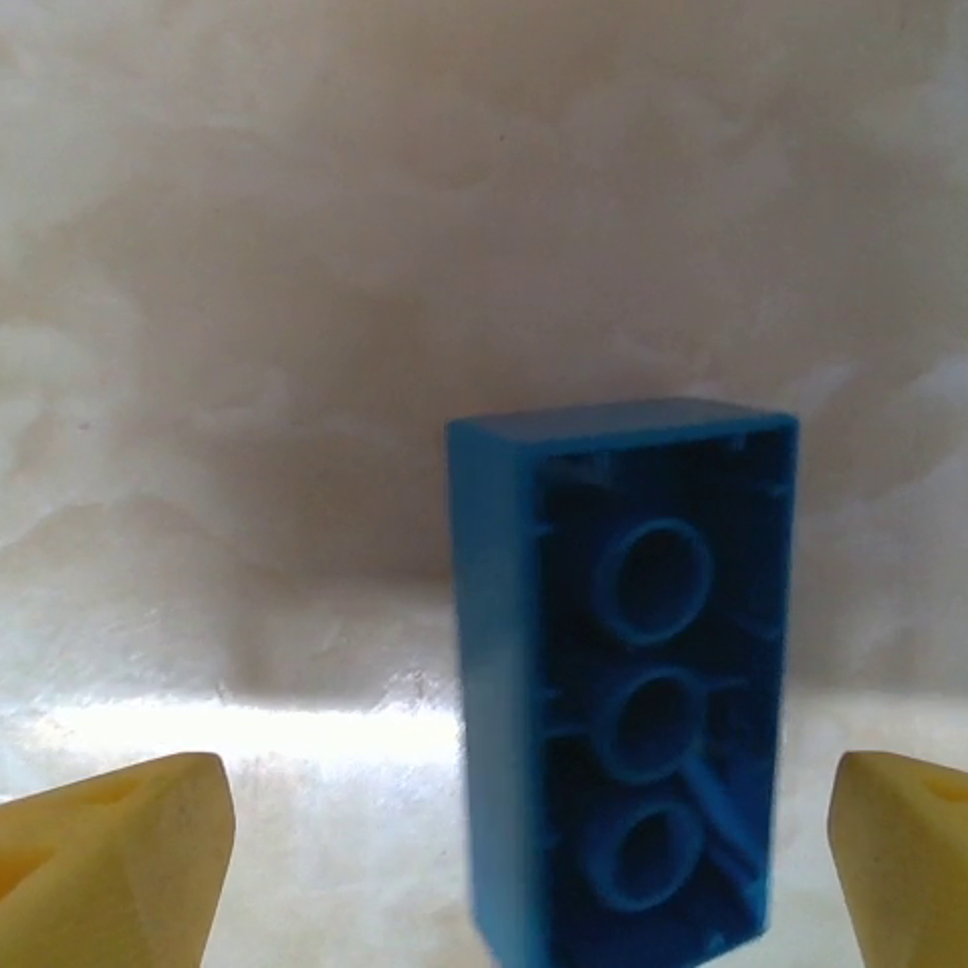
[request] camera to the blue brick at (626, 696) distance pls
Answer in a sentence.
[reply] The depth is 86 millimeters.
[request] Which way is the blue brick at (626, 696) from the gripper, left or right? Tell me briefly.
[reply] Right, that's it.
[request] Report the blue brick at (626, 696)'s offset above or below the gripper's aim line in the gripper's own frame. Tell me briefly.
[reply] Target offset 15 millimeters up.
